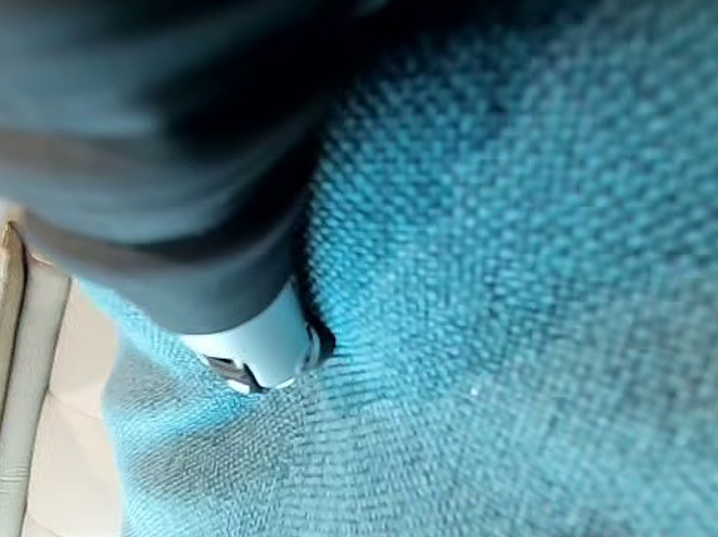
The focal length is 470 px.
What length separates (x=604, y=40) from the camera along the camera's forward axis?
0.068 meters

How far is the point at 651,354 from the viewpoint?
0.072m

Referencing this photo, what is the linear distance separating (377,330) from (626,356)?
4.0 centimetres

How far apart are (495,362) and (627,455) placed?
23 mm

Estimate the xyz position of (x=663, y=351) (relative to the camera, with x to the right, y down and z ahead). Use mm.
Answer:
(44, 12, 71)

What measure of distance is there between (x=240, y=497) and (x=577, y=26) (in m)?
0.115

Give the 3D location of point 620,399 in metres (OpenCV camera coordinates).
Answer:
(0.039, 0.020, 0.074)

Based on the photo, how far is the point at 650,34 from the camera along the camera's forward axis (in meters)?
0.067

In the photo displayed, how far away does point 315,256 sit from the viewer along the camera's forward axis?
0.291 ft

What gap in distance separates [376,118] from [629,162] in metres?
0.036

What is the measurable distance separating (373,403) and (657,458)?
0.160 feet

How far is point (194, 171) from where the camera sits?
0.207ft

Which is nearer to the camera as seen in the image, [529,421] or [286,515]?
[529,421]

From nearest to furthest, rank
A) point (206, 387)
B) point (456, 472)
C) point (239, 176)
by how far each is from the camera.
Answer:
1. point (239, 176)
2. point (456, 472)
3. point (206, 387)

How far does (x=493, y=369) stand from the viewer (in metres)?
0.085

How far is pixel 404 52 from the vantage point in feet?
0.237

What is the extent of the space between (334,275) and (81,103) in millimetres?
50

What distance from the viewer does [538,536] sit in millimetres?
79

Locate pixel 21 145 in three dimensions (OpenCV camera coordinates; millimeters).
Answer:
(-45, -16, 60)

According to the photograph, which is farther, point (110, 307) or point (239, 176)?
point (110, 307)

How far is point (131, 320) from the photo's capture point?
113 millimetres

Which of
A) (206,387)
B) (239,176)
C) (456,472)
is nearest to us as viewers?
(239,176)

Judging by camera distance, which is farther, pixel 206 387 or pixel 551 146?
pixel 206 387
